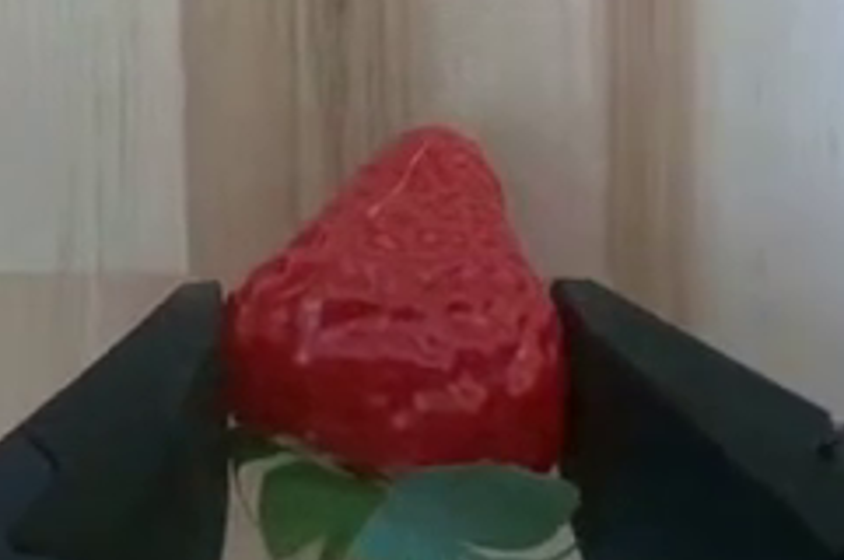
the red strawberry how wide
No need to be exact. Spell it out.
Three centimetres.
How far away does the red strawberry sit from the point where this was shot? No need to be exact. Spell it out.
Nine centimetres.
